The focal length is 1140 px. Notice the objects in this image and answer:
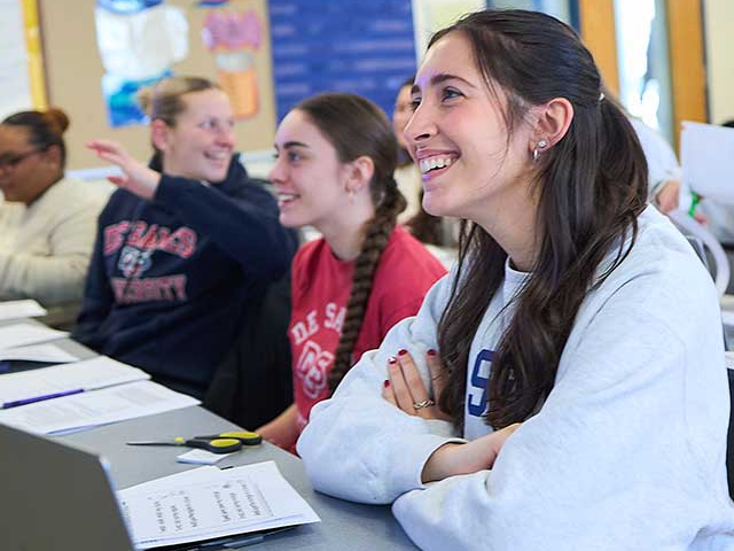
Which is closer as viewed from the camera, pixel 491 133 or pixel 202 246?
pixel 491 133

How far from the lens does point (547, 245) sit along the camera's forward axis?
1297mm

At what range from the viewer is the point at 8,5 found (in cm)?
531

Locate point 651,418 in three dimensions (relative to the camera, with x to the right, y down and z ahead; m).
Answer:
(0.27, 0.14, 1.08)

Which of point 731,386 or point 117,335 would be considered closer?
point 731,386

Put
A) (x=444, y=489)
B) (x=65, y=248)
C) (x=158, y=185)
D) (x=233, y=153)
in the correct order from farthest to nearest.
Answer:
1. (x=65, y=248)
2. (x=233, y=153)
3. (x=158, y=185)
4. (x=444, y=489)

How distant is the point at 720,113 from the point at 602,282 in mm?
6068

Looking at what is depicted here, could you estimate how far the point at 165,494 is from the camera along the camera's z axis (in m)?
1.38

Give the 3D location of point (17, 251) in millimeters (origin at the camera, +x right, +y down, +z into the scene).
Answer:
(-1151, -77, 3886)

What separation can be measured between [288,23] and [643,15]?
2.34 m

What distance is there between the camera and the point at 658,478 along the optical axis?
3.56 feet

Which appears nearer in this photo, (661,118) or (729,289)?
(729,289)

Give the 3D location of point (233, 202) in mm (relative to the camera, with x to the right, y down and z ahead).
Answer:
(-306, -168, 2666)

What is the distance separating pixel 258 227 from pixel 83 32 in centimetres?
315

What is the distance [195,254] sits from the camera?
2803mm

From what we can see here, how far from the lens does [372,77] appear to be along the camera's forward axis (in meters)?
6.22

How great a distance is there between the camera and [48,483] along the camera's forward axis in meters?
0.76

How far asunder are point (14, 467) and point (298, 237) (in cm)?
252

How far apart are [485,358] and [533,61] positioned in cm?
35

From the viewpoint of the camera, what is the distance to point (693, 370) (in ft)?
3.68

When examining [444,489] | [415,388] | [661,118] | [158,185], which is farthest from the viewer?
[661,118]

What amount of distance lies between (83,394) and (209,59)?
3902 millimetres

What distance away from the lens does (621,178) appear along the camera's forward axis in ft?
4.37
